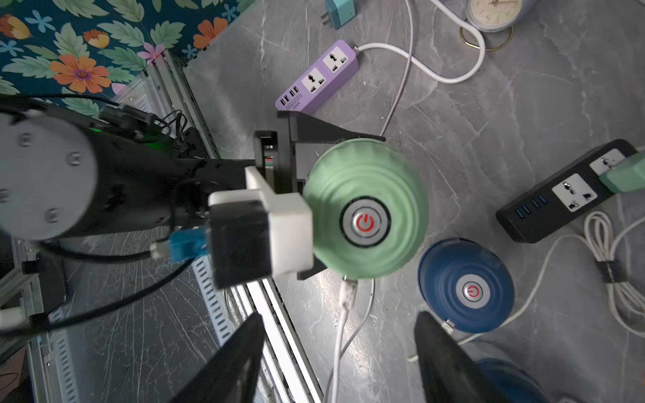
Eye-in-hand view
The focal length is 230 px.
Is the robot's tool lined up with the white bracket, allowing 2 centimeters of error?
nope

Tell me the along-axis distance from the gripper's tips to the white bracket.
2.7 centimeters

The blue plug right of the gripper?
nope

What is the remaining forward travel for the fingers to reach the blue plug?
2.0 centimeters

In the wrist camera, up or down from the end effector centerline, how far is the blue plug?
up 2.3 centimeters

